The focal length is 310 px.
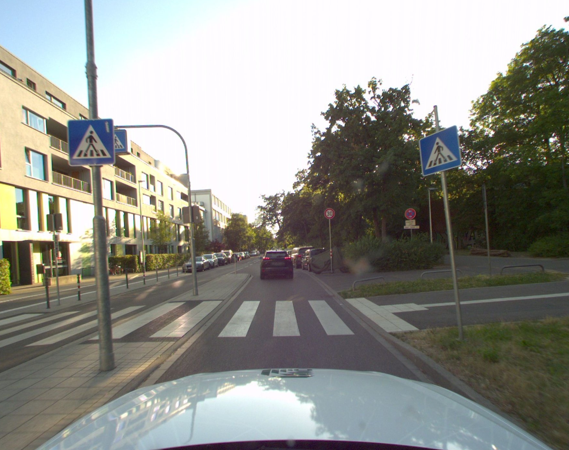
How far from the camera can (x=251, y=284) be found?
14231mm

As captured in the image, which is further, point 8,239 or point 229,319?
point 8,239

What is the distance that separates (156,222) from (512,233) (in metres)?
37.4

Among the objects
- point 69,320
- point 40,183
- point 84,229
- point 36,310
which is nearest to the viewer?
point 69,320

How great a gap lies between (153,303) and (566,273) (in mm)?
14546

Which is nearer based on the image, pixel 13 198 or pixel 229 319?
pixel 229 319

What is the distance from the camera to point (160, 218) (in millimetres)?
39640

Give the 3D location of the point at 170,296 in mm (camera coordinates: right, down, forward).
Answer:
(-4194, 2615, 11319)

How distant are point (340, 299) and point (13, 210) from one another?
23.1 metres

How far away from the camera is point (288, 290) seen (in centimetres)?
1199

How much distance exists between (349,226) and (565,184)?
1457 centimetres

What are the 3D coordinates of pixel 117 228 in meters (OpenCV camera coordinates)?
(-18.50, 0.45, 34.73)

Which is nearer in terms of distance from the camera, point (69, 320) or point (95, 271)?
point (69, 320)

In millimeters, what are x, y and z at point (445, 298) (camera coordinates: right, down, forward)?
(4326, 1971, 8307)

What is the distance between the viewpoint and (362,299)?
927 cm

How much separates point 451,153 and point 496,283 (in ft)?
24.2

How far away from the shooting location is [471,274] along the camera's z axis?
43.2ft

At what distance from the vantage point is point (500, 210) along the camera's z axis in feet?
84.3

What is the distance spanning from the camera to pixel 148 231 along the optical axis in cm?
4216

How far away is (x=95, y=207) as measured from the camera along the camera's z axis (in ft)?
103

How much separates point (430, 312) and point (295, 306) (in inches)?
132

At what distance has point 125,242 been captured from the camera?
117 ft

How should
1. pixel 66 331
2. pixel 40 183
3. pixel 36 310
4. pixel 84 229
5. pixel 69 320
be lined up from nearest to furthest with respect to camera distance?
pixel 66 331 < pixel 69 320 < pixel 36 310 < pixel 40 183 < pixel 84 229
